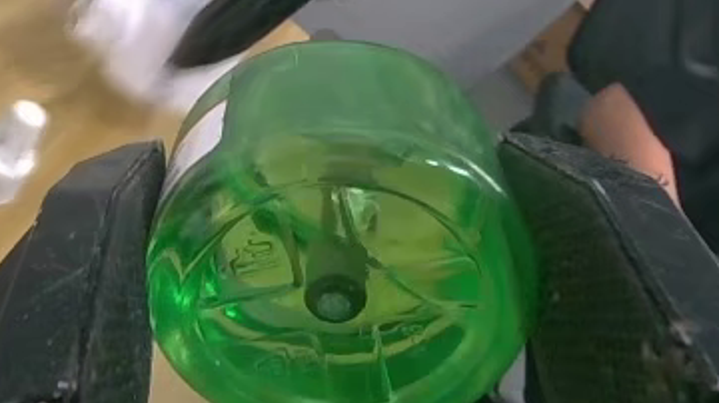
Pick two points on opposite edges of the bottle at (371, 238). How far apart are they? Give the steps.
Physical size ≈ 4.1 cm
Edge pixels: (148, 254), (525, 228)
Apparent size = √((525 − 148)² + (254 − 228)²) = 378 px
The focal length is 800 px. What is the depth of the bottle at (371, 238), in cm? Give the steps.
Distance from the camera = focal length × physical size ÷ apparent size = 800 × 4.1 ÷ 378 = 8.7 cm
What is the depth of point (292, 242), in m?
0.09
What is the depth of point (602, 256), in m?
0.07
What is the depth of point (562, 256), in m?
0.08
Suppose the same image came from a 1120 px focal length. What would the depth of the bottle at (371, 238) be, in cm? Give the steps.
Distance from the camera = focal length × physical size ÷ apparent size = 1120 × 4.1 ÷ 378 = 12.1 cm
